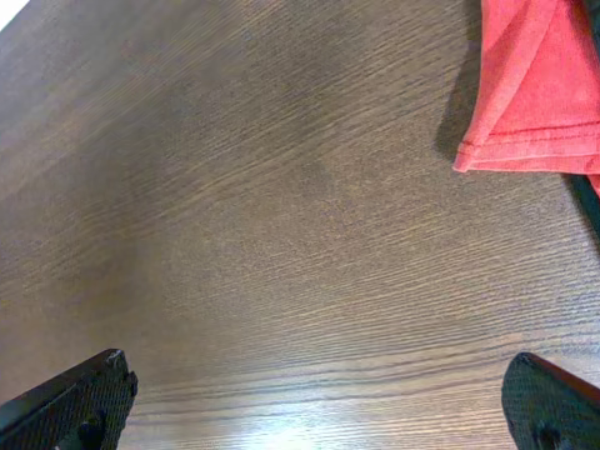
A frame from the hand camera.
Q1. Which is closest to the camera between the surface at (6, 178) and the surface at (400, 104)? Tell me briefly.
A1. It looks like the surface at (400, 104) is nearer.

Q2. Which is closest to the camera between the surface at (391, 145) and the surface at (98, 246)? Tell me briefly.
A2. It looks like the surface at (391, 145) is nearer.

Q3. Which is closest to the camera between the surface at (293, 221) and the surface at (68, 71)? Tell me briefly.
A3. It looks like the surface at (293, 221) is nearer.

Q4. depth of the surface at (225, 413)
(in centimeters) Tell me briefly.
A4. The camera is 34.2 centimeters from the surface at (225, 413).

Q5. How far is the surface at (68, 71) from the surface at (6, 178) (centimeters)? Tell me briefly.
A5. It's about 15.1 centimeters.

Q6. Tell me how far it is between the surface at (293, 221) and the surface at (400, 104). (in centimeters) Tell me briefly.
A6. Just about 10.8 centimeters.

